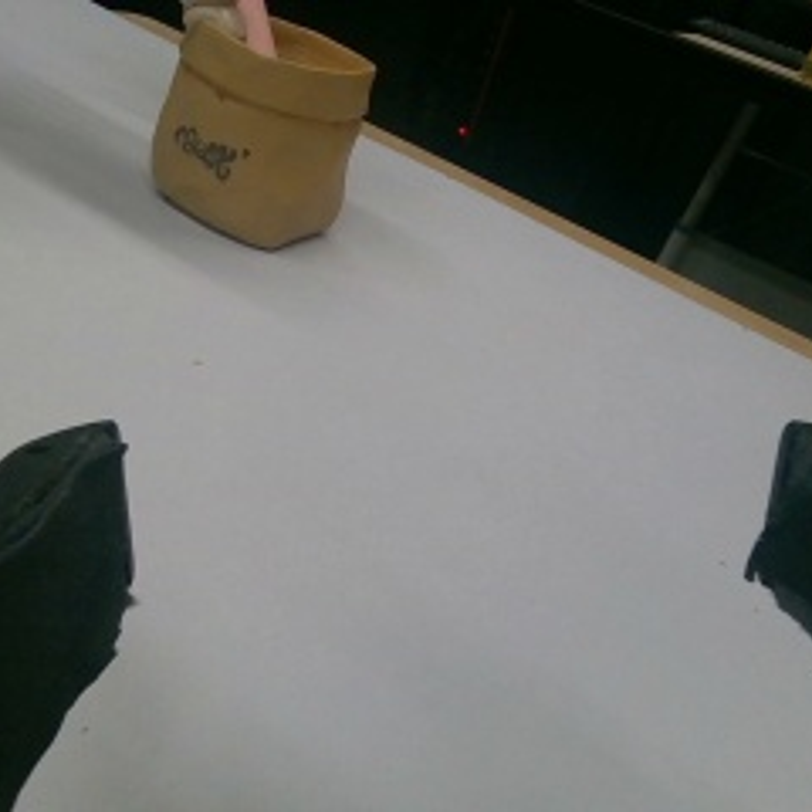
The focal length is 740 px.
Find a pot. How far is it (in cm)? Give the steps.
Position in the image: (258, 133)
Endpoints: (167, 101), (348, 157)
Size in pixels = √((348 − 167)² + (157 − 101)²) = 189 px
Actual size ≈ 7.7 cm
Distance = focal length × actual size / size in pixels = 740 × 7.7 / 189 = 30.1 cm
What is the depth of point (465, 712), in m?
0.161
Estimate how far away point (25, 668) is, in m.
0.067
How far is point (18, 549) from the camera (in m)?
0.065
